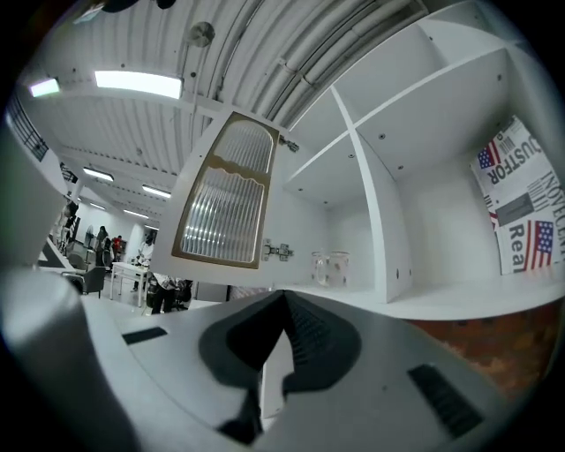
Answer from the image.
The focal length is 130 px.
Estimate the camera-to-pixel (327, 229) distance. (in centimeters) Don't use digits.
Fifty-three centimetres.
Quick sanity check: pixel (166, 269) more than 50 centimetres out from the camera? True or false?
False.
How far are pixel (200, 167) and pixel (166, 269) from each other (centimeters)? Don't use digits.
Twenty-eight centimetres.
